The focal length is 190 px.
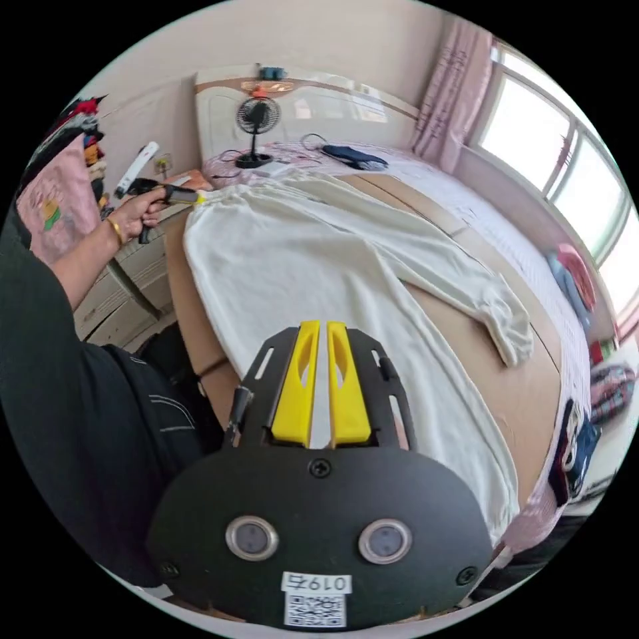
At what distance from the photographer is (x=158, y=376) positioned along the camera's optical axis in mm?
239

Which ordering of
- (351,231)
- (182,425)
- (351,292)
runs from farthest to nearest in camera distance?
(351,231), (351,292), (182,425)

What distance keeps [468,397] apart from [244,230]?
570 mm

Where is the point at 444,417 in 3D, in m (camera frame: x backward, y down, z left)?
(-0.235, 0.150, -0.197)

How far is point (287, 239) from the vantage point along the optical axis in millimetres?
378

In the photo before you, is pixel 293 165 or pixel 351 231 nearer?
pixel 351 231

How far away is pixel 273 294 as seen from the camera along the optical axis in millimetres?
317

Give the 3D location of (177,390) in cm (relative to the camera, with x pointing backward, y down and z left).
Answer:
(-25.1, 11.5, 24.5)

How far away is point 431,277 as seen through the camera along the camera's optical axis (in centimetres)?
36.9

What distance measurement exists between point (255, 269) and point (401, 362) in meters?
0.309

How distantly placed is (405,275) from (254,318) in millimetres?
308

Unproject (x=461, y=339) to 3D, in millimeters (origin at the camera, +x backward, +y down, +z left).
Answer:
(-318, 33, -291)

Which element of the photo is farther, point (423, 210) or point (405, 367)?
point (423, 210)

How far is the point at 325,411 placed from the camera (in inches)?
9.19

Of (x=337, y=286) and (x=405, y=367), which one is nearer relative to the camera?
(x=405, y=367)

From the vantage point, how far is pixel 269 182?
50.1 cm

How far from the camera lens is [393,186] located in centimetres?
69.1

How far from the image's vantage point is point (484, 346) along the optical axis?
318 mm

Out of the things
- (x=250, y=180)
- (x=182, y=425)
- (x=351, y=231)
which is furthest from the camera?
(x=250, y=180)

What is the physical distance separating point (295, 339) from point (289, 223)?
389 millimetres

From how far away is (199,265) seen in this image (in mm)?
333

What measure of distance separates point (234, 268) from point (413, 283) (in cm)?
36.9

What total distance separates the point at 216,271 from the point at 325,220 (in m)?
0.278
